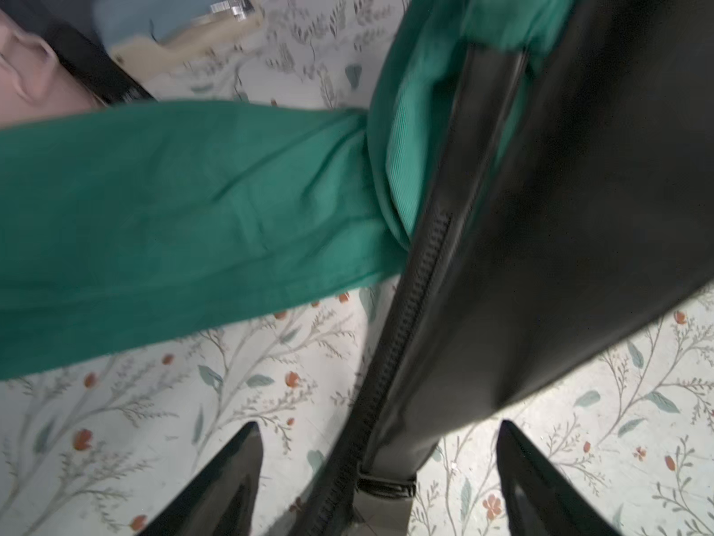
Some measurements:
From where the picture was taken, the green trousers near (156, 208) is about 27 cm away.
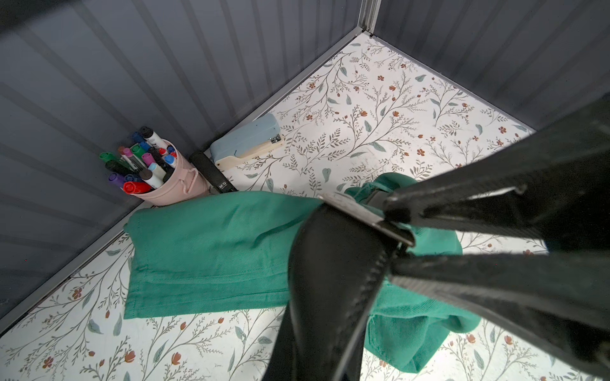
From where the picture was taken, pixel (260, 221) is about 38 cm away.
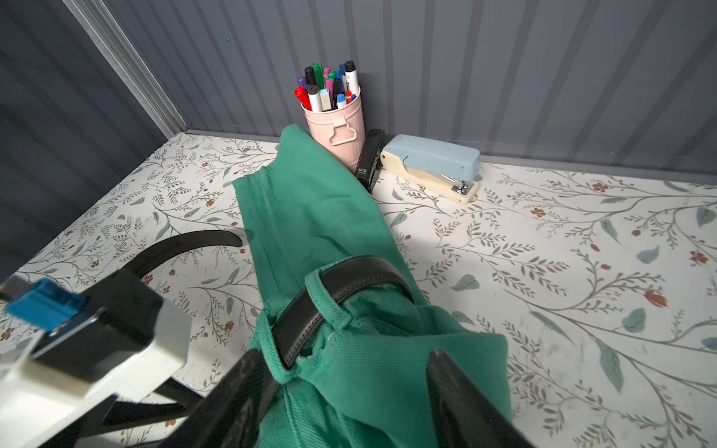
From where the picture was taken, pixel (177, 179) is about 53 cm away.
